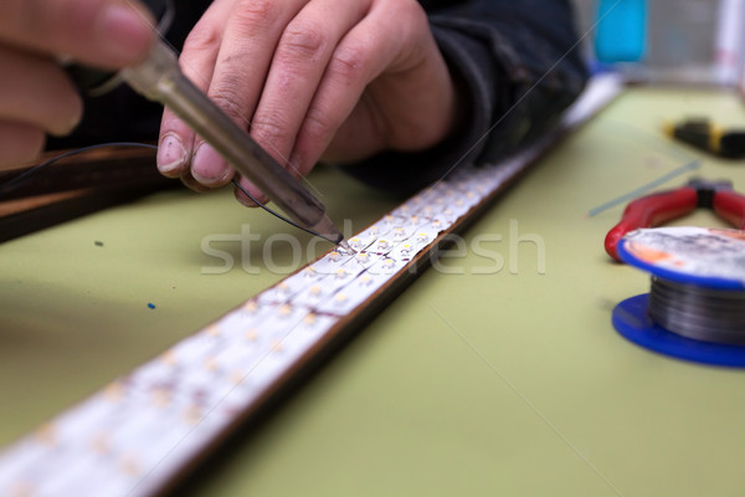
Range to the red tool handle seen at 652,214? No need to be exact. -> Around 0.46 meters
